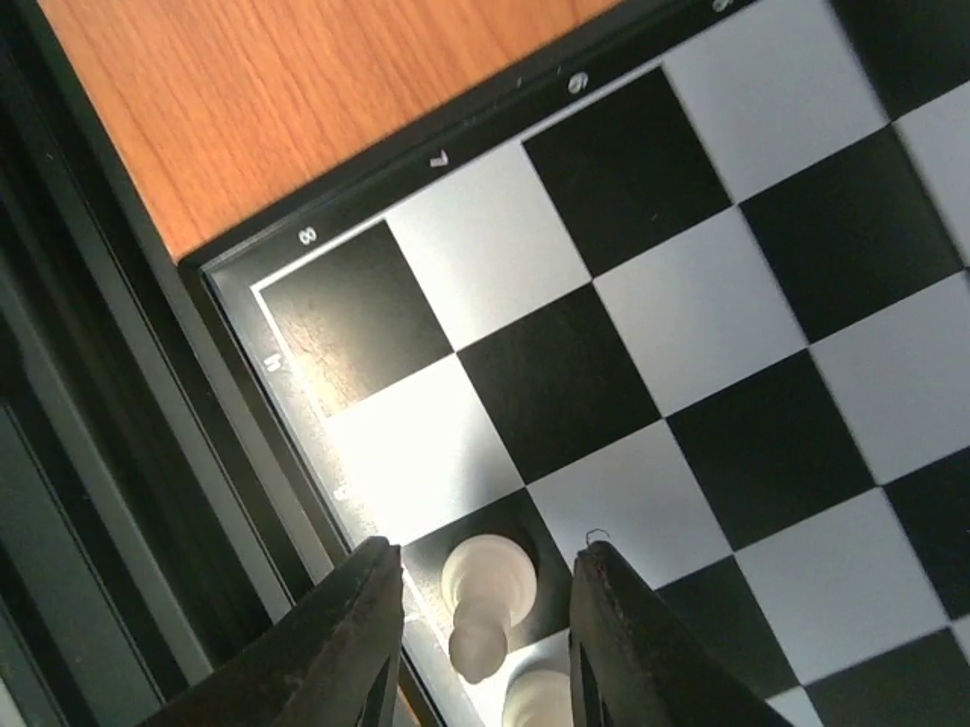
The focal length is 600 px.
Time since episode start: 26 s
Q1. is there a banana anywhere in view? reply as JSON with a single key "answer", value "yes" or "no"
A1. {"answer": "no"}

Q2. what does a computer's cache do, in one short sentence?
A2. It keeps often-used data close by so it can be fetched faster.

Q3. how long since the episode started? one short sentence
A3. It has been 26 s since the episode started.

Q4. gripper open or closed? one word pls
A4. open

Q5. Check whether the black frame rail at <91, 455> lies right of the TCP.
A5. no

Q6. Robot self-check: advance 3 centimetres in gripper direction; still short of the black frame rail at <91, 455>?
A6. yes

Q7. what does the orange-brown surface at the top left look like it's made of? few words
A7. wood or wood-look laminate

